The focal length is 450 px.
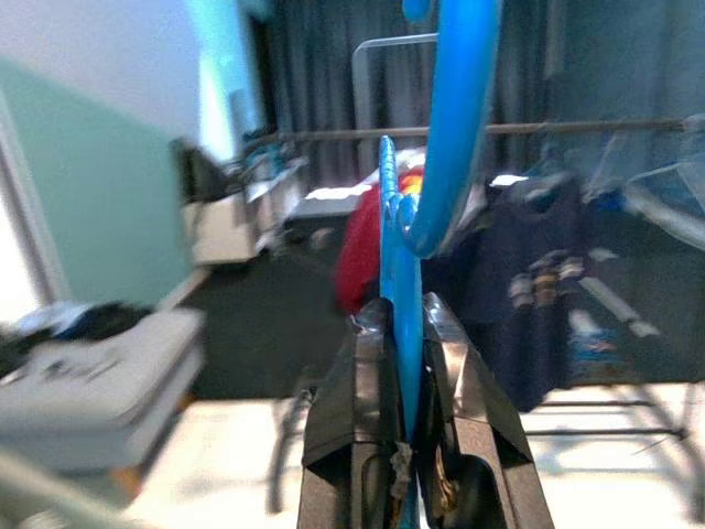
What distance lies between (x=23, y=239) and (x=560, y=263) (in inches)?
58.61

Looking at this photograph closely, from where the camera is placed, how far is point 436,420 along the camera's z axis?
0.232ft

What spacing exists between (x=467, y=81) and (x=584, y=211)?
0.92m

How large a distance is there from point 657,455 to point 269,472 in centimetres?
95.1

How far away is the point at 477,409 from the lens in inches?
2.66

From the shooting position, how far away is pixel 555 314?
2.862 feet

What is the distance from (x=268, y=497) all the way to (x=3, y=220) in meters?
1.09

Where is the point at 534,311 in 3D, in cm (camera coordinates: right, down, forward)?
(34.4, 10.4, 83.7)

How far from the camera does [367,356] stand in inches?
3.01

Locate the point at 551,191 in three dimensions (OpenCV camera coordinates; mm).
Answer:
(375, -123, 836)

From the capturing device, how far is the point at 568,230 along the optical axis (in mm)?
848

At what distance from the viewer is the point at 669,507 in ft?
3.05

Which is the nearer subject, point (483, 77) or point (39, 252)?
point (483, 77)

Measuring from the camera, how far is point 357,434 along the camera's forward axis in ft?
0.21

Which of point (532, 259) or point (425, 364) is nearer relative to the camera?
point (425, 364)

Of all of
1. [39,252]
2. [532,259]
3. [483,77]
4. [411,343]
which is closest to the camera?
[483,77]

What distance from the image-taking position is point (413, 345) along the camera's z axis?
0.08 m

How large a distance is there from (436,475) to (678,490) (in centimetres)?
123.3

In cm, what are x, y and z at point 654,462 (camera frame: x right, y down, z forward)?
(71.0, 48.5, 103.7)

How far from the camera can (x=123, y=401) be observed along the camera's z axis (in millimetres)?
970

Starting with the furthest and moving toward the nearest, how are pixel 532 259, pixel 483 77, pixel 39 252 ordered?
pixel 39 252
pixel 532 259
pixel 483 77

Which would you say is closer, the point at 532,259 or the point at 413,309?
the point at 413,309

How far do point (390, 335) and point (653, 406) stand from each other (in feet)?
4.10
